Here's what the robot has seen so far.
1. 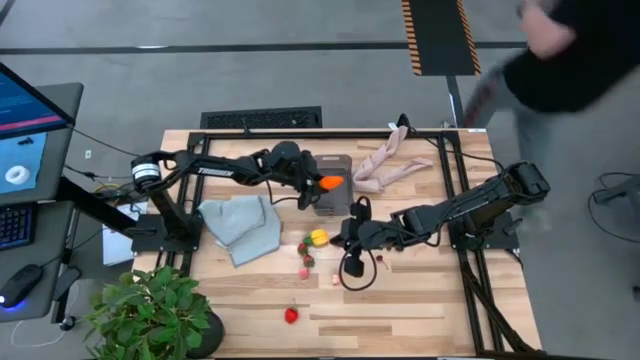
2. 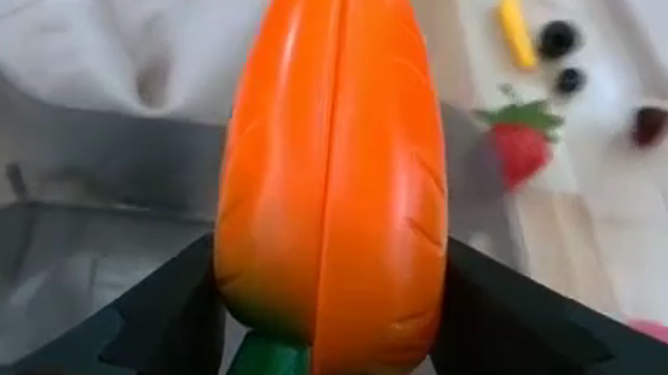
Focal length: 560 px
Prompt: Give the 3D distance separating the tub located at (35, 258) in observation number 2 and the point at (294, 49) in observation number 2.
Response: Somewhere around 0.175 m.

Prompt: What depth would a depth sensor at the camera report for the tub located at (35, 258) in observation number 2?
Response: It's roughly 0.212 m from the lens.

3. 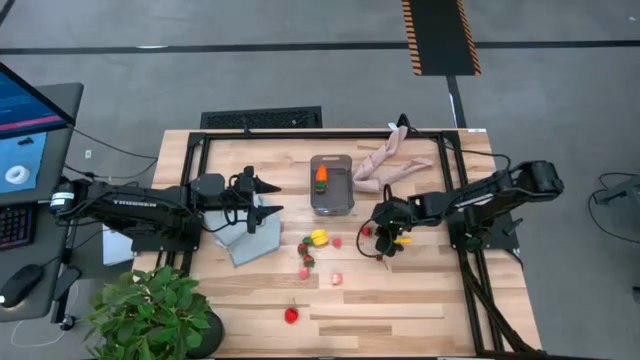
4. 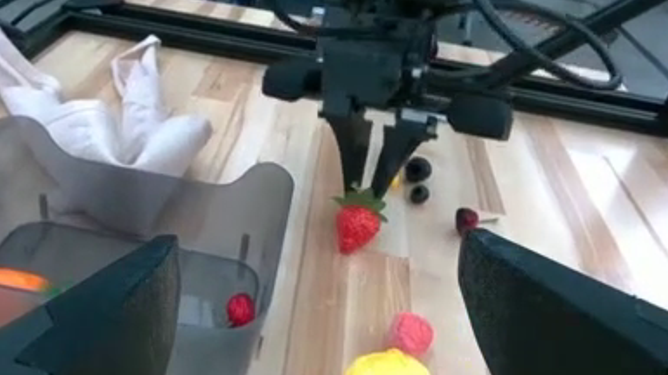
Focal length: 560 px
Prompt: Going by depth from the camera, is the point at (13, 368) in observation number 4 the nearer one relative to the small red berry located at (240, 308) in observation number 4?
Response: Yes.

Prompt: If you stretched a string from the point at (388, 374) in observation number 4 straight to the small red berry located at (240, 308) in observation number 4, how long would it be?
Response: ~0.094 m

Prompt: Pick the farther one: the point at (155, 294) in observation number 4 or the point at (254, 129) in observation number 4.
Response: The point at (254, 129) in observation number 4 is the farther one.

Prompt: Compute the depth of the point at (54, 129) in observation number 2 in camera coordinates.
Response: Somewhere near 0.200 m.

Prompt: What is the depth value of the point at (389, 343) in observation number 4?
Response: It's about 0.355 m away.

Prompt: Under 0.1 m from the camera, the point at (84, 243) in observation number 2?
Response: No.

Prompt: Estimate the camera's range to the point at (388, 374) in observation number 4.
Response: Its depth is about 0.290 m.

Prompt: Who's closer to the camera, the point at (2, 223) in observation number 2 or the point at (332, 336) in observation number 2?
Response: Looks like the point at (332, 336) in observation number 2.

